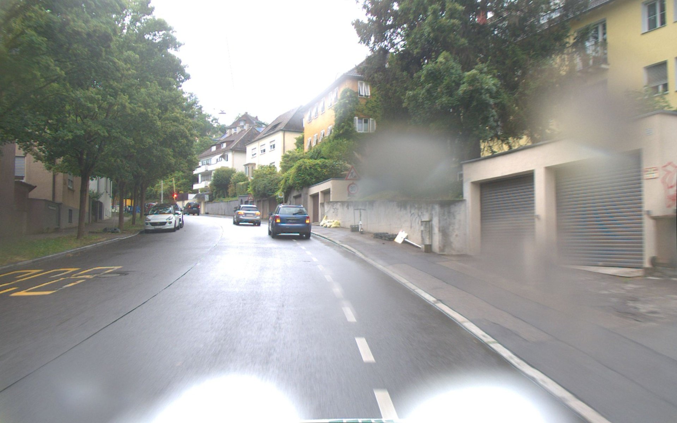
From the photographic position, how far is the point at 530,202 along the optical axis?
15027 mm

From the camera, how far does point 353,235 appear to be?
1004 inches

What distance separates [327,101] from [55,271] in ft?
155

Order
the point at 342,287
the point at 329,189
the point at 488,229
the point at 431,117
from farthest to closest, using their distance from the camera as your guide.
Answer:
1. the point at 329,189
2. the point at 431,117
3. the point at 488,229
4. the point at 342,287

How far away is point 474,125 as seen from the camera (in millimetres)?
19163

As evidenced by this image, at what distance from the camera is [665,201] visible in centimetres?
1094

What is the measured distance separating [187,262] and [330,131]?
44.1 metres

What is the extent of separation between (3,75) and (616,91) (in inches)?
979

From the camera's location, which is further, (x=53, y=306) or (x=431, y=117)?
(x=431, y=117)

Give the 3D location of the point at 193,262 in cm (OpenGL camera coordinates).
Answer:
(-391, -135, -1474)

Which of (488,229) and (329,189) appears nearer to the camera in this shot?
(488,229)

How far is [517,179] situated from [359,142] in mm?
37980

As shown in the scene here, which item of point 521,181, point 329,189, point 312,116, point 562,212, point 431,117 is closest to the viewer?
point 562,212

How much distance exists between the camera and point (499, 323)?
758 centimetres

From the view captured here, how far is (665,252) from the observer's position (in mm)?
10157

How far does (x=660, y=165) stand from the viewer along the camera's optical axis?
36.1 feet

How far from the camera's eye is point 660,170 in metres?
11.0

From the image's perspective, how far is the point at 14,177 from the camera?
1035 inches

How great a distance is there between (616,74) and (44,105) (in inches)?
950

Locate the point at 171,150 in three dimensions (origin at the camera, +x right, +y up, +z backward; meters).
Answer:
(-11.20, 3.54, -36.88)

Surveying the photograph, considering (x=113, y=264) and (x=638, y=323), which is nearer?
(x=638, y=323)

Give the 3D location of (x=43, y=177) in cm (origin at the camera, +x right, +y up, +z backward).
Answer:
(-1705, 165, -3229)

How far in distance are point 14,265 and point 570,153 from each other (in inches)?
544
